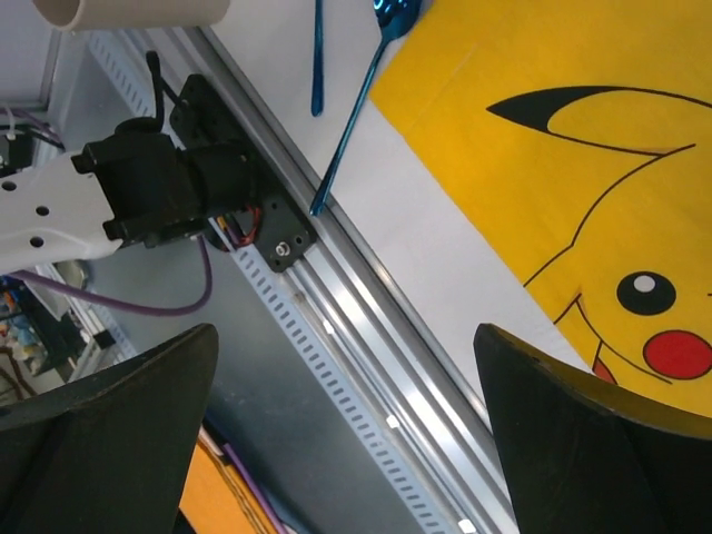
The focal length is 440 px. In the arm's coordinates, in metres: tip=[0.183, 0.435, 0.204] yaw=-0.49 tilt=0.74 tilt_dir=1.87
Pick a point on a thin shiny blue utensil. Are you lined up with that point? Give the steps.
Thin shiny blue utensil: at (317, 71)
Where the gripper would land, going straight down: (498, 215)
Error right in the picture ≈ -0.151 m
Error up in the picture ≈ 0.092 m
Picture right, in the arm's axes = (cos(yaw), sin(yaw)) = (cos(-0.49), sin(-0.49)) = (0.882, -0.471)
Picture up, in the arm's axes = (-sin(yaw), cos(yaw)) = (0.471, 0.882)
Move = error right · picture right + error up · picture up = -0.151 · (0.882, -0.471) + 0.092 · (0.471, 0.882) = (-0.090, 0.152) m
New position = tip + move = (0.183, 0.435) + (-0.090, 0.152) = (0.093, 0.587) m
Distance to move = √((-0.090)² + 0.152²) = 0.177 m
Lined up (within 0.02 m)? 0.177 ≥ 0.02, so no
